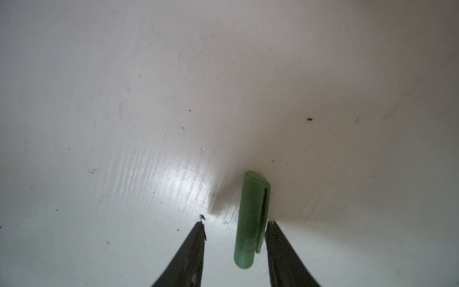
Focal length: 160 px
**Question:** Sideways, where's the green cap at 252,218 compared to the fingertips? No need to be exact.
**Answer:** 1 centimetre right.

